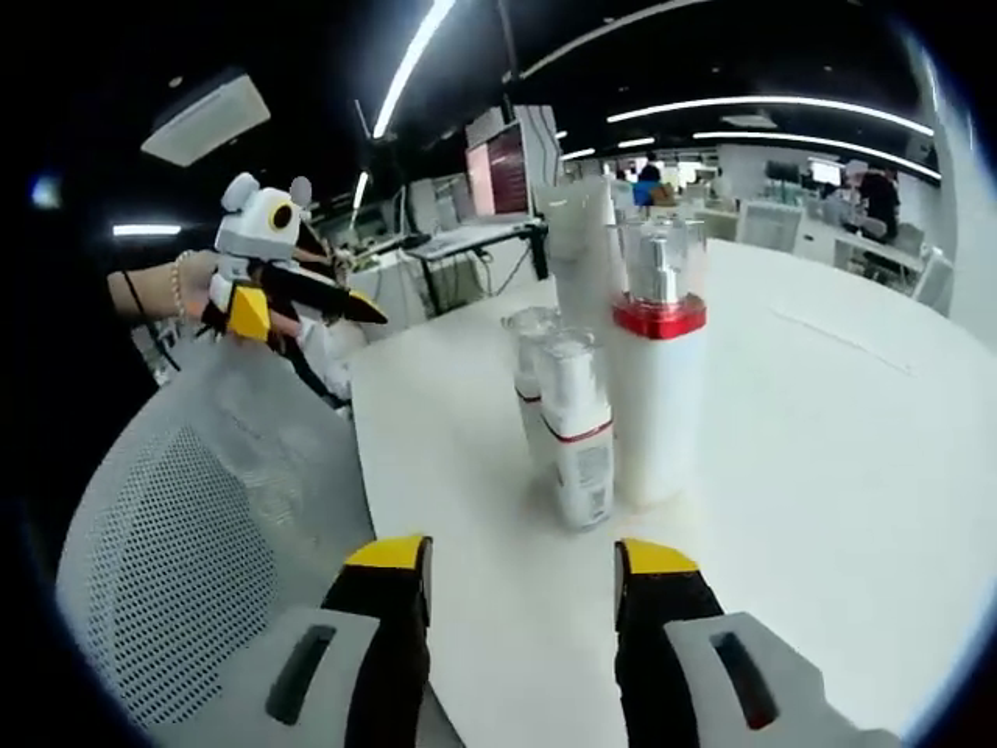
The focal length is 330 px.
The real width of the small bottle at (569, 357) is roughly 2.9 cm.
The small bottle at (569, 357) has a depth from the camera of 13.5 cm.
